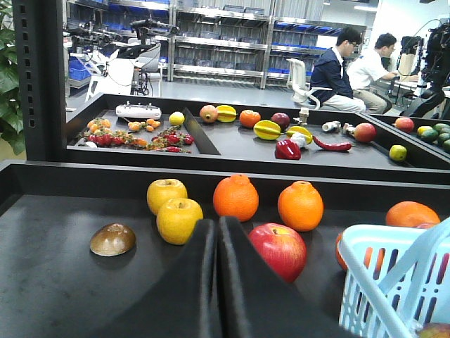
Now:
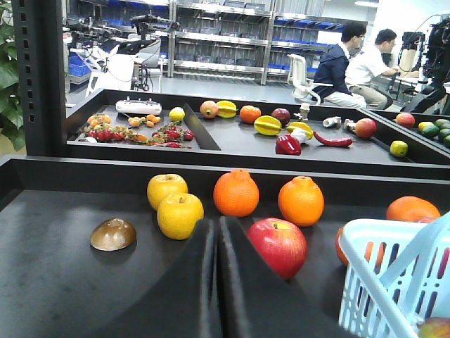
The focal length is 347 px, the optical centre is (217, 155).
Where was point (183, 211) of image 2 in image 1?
[182, 216]
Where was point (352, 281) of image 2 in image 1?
[351, 287]
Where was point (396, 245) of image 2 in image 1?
[395, 251]
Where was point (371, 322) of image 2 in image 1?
[370, 328]
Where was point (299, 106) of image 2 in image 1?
[298, 111]
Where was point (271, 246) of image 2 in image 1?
[271, 252]
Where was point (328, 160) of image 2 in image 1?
[327, 165]
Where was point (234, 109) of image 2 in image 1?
[234, 113]
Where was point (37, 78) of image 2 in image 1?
[37, 83]
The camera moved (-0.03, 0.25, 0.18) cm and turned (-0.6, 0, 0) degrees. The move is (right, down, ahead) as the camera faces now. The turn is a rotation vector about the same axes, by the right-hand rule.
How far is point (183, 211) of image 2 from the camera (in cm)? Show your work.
In image 1: (182, 216)
Lens distortion: small
Without the rotation = (182, 216) rotated by (0.6, 0, 0) degrees = (182, 212)
Shift in x = 182 - 183 = -1 px, too small to triangulate
Depth ≈ 59.7 cm
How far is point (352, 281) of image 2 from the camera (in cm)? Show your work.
In image 1: (351, 287)
Lens distortion: small
Without the rotation = (351, 287) rotated by (0.6, 0, 0) degrees = (350, 283)
Shift in x = 350 - 352 = -2 px, too small to triangulate
Depth ≈ 38.5 cm
